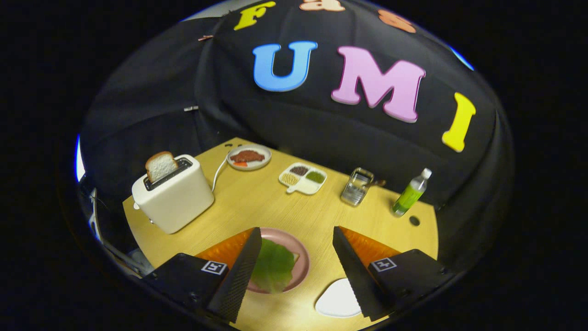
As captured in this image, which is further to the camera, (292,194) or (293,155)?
(293,155)

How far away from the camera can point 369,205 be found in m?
0.469

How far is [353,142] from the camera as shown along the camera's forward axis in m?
0.587

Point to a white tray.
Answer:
(337, 301)

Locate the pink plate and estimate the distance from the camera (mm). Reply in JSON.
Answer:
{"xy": [301, 260], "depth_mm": 289}

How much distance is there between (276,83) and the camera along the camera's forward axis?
562mm

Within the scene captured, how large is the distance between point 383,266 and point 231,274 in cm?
9.1

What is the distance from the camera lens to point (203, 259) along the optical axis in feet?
0.220

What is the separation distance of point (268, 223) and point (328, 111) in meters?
0.511

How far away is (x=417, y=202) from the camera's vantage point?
0.481 m

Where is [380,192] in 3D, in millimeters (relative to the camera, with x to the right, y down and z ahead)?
(325, 96, 525)

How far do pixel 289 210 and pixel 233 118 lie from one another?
73.1 centimetres

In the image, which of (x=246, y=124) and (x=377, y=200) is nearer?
(x=377, y=200)

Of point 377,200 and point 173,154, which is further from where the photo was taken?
point 173,154

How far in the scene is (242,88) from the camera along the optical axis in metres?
0.641

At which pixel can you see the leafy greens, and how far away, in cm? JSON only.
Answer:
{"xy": [274, 266], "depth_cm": 25.4}

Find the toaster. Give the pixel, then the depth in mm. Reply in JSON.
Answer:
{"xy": [174, 196], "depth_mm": 265}

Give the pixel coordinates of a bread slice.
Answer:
(161,167)

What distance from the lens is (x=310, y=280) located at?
0.249m

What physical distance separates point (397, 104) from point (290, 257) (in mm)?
639

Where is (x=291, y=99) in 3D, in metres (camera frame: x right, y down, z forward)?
(-0.029, -0.361, 0.585)

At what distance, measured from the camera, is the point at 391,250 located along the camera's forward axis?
8.2 centimetres
